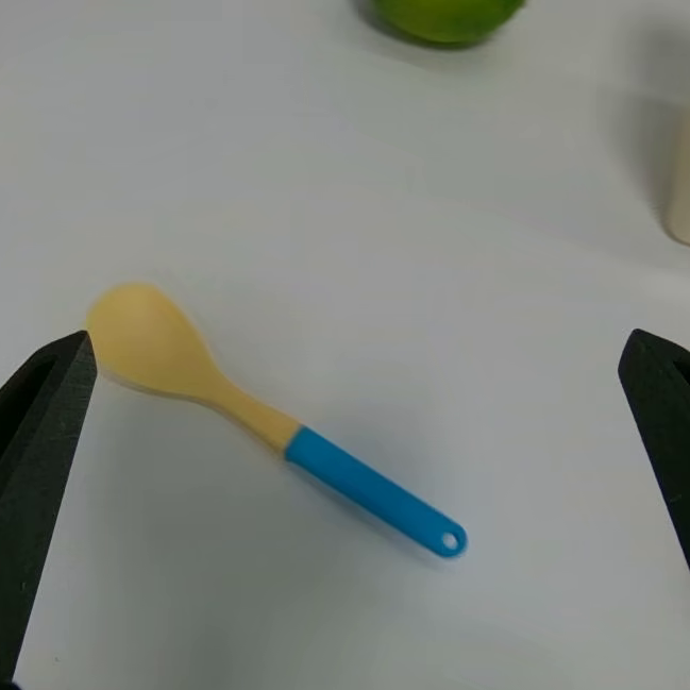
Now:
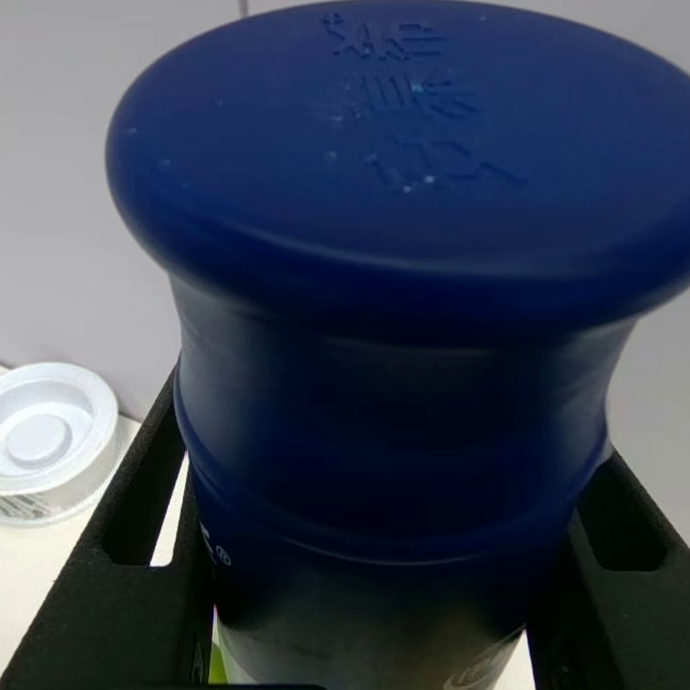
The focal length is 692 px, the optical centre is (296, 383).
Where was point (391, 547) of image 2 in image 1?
moved
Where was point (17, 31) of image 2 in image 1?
out of view
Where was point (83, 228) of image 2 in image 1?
out of view
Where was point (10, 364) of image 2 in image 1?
out of view
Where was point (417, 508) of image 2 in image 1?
moved
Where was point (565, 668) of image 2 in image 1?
on the gripper
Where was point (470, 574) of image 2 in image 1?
on the gripper
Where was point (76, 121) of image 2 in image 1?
out of view
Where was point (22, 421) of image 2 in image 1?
out of view
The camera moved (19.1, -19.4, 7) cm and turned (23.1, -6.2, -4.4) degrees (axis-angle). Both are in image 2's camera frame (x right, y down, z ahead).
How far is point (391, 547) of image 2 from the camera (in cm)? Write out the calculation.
In image 1: it moved, so can't triangulate
Estimated depth ≈ 7.5 cm
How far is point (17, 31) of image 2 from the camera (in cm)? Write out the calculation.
In image 1: out of view, so can't triangulate
Estimated depth ≈ 29.2 cm
